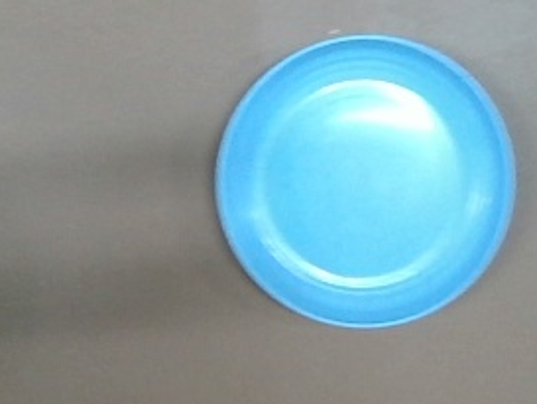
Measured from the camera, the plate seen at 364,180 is 20.9 inches away.
